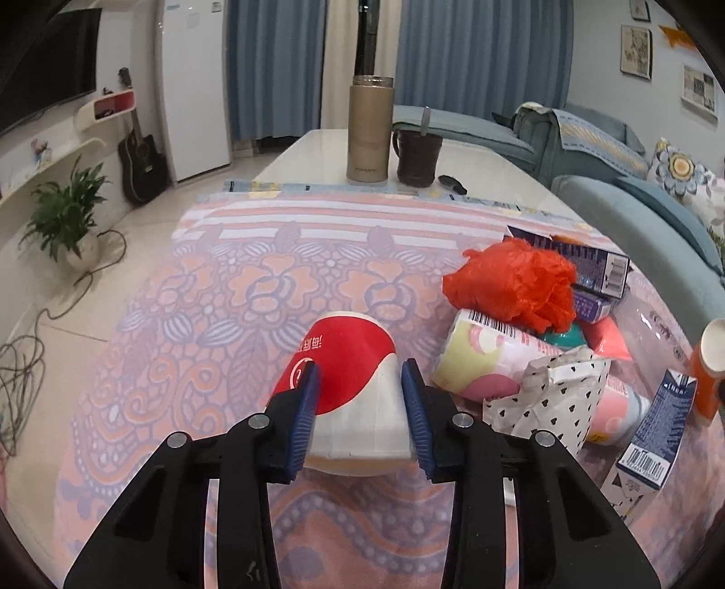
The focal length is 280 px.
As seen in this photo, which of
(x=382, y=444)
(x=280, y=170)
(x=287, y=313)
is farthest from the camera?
(x=280, y=170)

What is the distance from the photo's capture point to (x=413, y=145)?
40.2 centimetres

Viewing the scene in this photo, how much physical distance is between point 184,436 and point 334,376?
66mm

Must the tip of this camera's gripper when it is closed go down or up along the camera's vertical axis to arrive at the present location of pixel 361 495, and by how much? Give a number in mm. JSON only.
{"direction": "down", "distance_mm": 66}

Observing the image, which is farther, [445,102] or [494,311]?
[445,102]

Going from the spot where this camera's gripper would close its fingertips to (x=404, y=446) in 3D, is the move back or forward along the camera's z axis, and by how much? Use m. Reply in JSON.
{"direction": "back", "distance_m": 0.045}

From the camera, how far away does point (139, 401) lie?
137 millimetres

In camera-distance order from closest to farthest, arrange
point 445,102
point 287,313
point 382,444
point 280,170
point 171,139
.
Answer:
1. point 382,444
2. point 287,313
3. point 280,170
4. point 171,139
5. point 445,102

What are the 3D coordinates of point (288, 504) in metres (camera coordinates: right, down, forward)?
(-0.038, 0.104, 0.111)

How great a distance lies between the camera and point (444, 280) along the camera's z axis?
0.173 m

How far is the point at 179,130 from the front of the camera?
132.5 cm

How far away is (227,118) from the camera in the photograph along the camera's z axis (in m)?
1.497

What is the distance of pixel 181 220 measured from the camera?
1.095 ft

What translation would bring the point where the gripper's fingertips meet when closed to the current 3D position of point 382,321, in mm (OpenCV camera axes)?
(15, -18, 80)

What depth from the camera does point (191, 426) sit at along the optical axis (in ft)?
0.438

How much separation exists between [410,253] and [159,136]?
212.5 cm

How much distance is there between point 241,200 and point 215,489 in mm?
378

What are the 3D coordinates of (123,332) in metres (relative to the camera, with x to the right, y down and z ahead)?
(-0.211, 0.029, 0.178)

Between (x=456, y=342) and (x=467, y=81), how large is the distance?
2.328 metres

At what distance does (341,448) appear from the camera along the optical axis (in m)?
0.089

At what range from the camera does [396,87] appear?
1.650m

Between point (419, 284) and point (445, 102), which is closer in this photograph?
point (419, 284)

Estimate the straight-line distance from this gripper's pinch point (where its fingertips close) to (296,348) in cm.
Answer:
7.2

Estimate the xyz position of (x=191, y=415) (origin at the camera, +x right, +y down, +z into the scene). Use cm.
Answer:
(-10.6, 7.2, 13.9)

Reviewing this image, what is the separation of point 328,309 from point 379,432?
0.136m

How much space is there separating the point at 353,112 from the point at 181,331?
38.1 centimetres

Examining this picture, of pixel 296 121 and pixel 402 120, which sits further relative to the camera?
pixel 296 121
